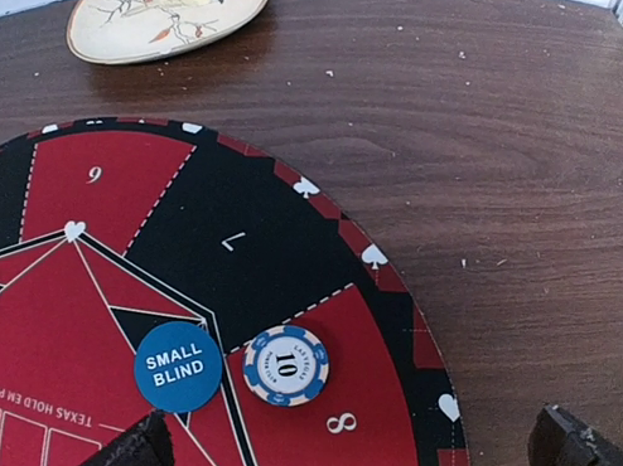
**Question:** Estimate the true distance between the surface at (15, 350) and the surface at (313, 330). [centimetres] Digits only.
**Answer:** 18.3

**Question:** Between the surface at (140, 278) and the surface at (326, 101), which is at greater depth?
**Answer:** surface at (326, 101)

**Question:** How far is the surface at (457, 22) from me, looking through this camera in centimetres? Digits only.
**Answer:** 33.9

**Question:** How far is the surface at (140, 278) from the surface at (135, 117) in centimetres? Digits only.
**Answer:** 13.0

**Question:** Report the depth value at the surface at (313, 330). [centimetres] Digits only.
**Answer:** 21.7

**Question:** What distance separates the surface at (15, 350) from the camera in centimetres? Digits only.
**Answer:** 21.3

